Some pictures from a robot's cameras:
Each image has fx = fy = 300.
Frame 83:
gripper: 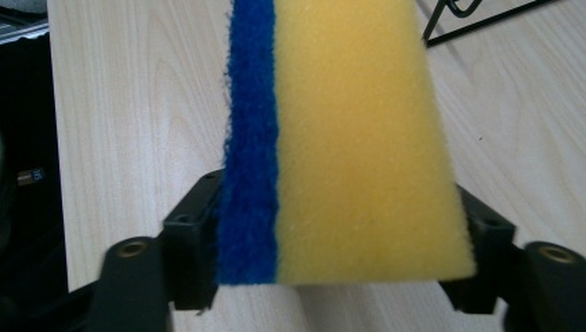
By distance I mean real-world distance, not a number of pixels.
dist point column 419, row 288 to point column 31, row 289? ~27.9 cm
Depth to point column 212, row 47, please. ~19.1 cm
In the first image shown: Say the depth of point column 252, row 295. ~14.1 cm
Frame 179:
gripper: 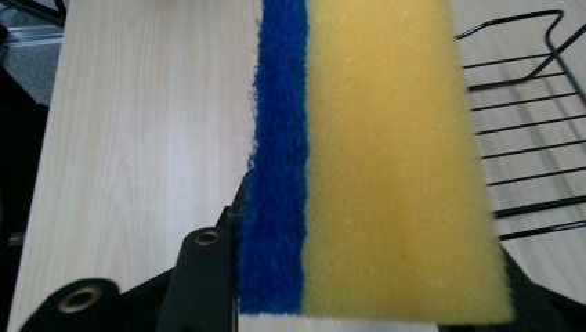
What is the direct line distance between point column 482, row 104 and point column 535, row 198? ~8.3 cm
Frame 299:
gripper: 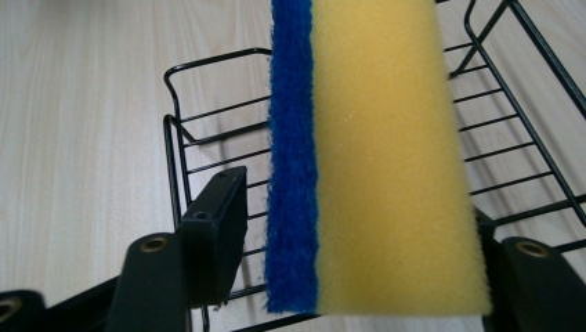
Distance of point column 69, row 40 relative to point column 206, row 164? ~19.1 cm
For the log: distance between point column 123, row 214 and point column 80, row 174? ~5.0 cm
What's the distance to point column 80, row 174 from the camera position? ~22.3 cm
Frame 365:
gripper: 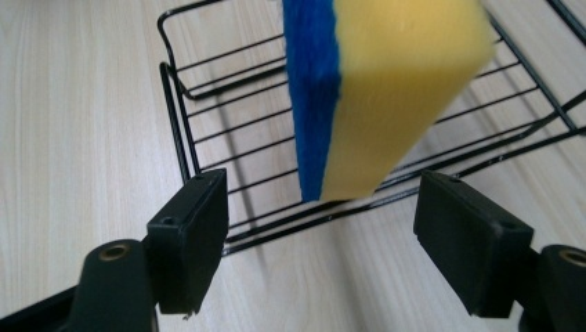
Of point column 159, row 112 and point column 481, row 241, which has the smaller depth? Point column 481, row 241
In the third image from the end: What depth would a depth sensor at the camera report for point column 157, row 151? ~24.7 cm
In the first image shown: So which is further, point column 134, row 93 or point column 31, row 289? Point column 31, row 289
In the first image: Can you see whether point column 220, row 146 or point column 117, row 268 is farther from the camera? Point column 220, row 146
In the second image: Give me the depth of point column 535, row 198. ~22.0 cm
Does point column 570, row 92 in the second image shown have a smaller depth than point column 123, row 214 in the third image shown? No
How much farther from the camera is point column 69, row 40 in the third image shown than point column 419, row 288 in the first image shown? 13.5 cm
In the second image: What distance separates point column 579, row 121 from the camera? ~24.0 cm
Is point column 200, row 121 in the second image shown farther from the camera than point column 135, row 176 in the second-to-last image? Yes
